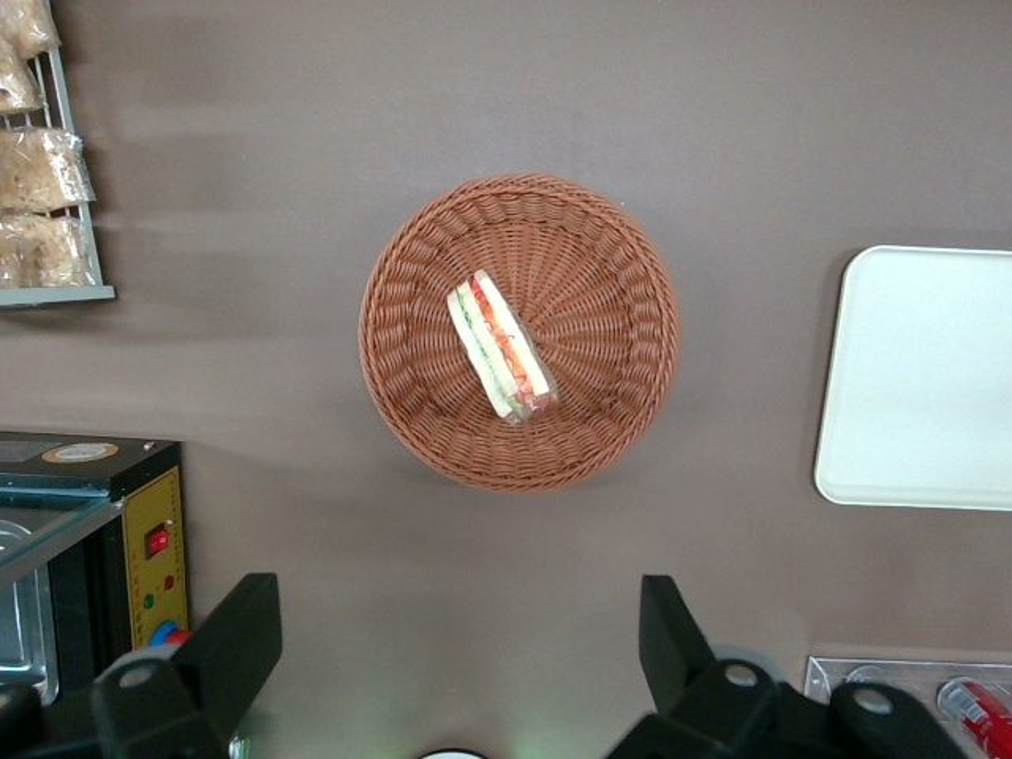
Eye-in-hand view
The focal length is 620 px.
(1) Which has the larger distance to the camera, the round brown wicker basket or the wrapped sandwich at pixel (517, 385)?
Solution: The round brown wicker basket.
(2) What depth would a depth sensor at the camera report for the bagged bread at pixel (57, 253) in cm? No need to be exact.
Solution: Approx. 57 centimeters.
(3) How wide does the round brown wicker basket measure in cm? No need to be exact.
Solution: Approx. 29 centimeters.
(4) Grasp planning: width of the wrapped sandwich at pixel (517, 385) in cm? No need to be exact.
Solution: Approx. 5 centimeters.
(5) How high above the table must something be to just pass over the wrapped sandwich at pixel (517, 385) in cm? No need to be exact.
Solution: Approx. 13 centimeters.
